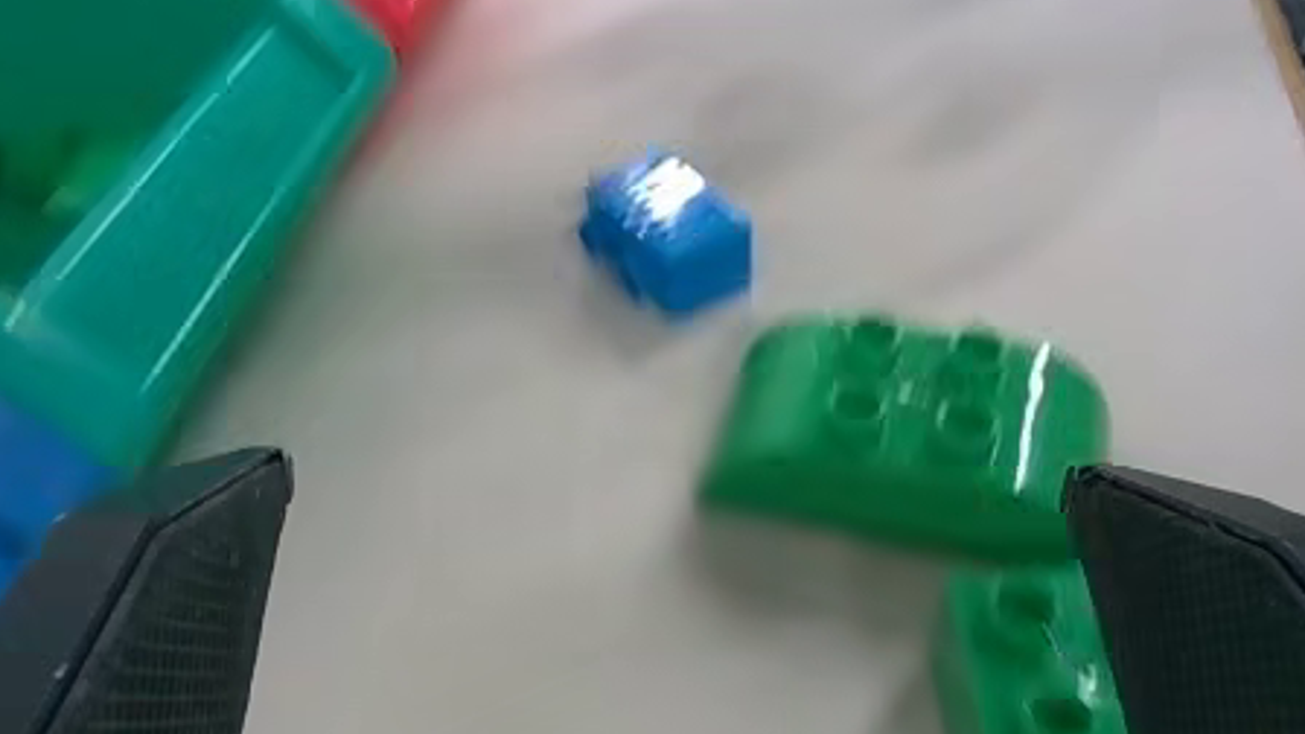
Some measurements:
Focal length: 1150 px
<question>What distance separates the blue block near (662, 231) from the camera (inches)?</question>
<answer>9 in</answer>
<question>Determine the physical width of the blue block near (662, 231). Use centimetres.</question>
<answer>4 cm</answer>
